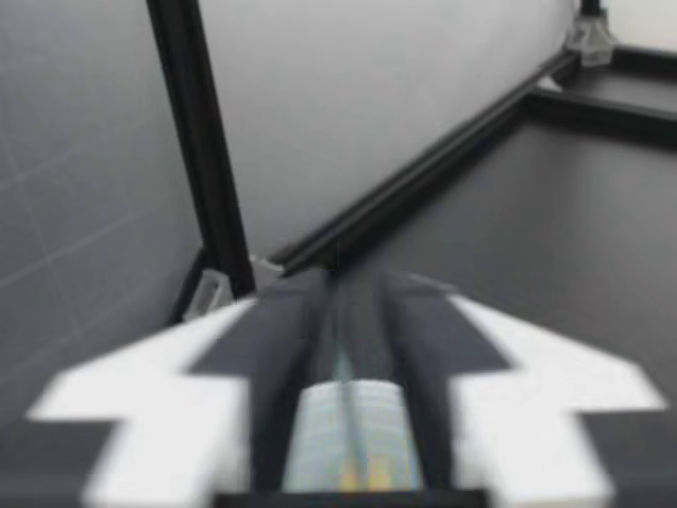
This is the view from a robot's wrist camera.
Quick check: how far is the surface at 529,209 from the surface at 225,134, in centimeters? About 26.3cm
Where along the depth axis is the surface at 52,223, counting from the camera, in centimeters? About 33.6cm
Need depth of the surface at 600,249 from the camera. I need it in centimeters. About 47.6cm
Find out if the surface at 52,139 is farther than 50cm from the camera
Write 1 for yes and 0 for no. 0
